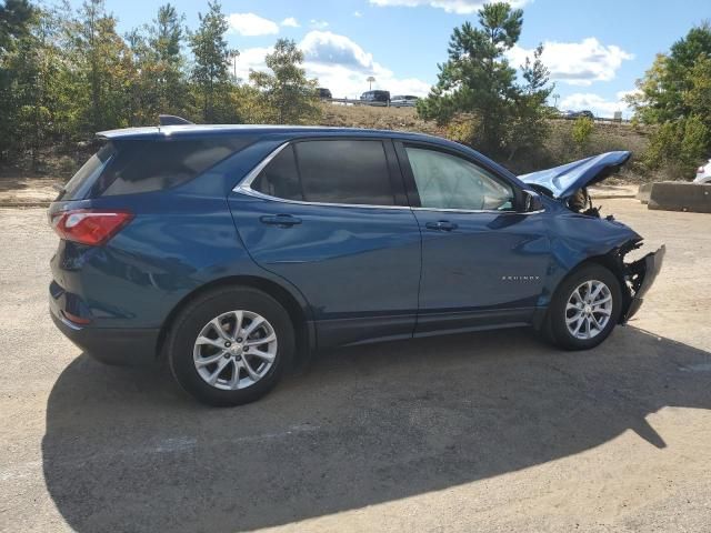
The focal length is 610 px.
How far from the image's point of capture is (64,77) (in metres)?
15.9

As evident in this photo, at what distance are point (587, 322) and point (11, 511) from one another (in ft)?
13.7

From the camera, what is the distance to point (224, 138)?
3.85 meters

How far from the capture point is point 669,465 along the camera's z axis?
3.39 metres

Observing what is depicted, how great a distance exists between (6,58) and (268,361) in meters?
14.9

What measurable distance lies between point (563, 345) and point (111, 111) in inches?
579

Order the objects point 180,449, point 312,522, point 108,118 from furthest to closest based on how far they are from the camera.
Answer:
point 108,118 → point 180,449 → point 312,522

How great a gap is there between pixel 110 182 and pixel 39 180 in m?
12.3

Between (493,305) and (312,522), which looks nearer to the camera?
(312,522)

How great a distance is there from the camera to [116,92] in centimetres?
1636

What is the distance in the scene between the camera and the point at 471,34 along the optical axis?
21.5 metres

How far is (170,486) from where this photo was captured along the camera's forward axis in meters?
3.00

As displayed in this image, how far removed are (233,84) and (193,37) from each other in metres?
1.75

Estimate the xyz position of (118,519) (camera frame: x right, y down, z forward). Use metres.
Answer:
(-1.06, 1.13, 2.74)

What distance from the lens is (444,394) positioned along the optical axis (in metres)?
4.19

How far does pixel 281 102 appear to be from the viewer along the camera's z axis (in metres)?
19.0

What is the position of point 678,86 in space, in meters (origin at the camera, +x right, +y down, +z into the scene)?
(13.88, -7.76, 26.39)

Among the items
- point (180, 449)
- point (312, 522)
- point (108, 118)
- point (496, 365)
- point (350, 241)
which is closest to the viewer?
point (312, 522)

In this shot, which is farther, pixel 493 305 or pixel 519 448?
pixel 493 305

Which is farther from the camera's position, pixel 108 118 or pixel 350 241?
pixel 108 118

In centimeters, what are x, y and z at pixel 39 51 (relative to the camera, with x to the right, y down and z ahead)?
(-796, -541, 1546)

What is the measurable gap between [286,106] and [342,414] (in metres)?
16.4

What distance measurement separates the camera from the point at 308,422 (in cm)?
373
